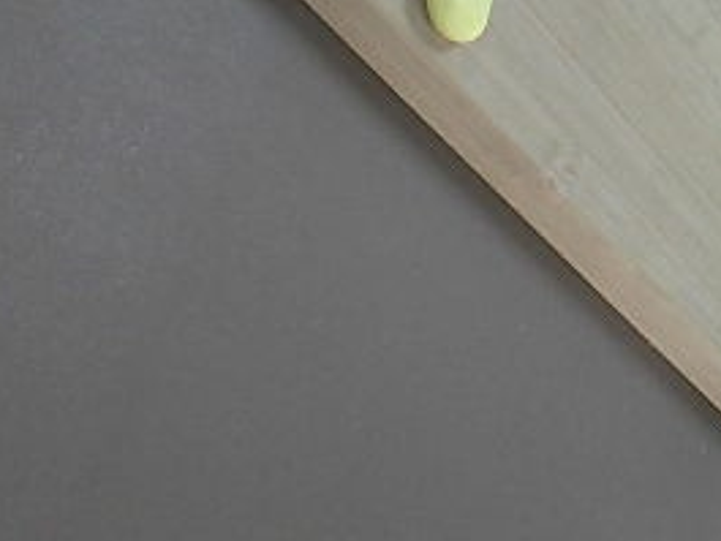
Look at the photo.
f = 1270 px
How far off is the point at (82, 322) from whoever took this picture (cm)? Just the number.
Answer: 26.0
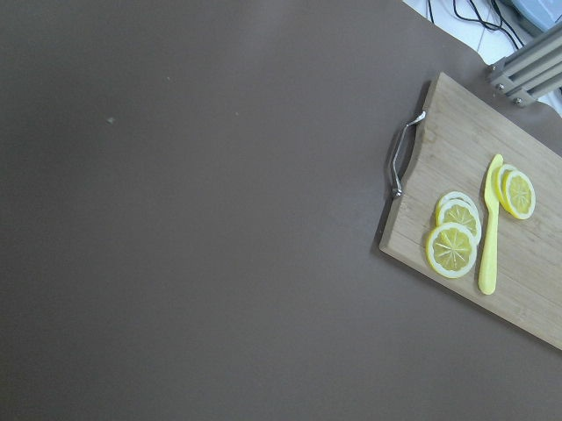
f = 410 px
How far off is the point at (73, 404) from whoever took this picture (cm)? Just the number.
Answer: 30.1
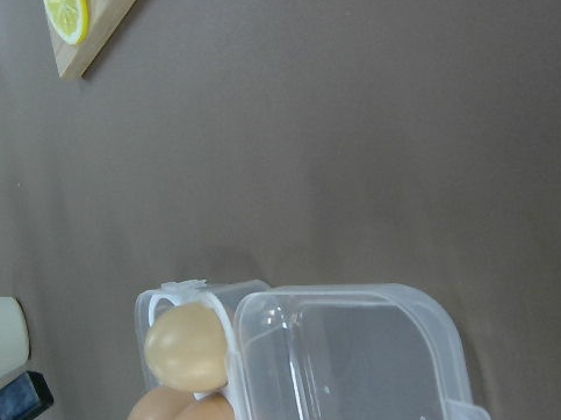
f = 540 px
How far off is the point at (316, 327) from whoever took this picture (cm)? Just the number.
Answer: 24.1
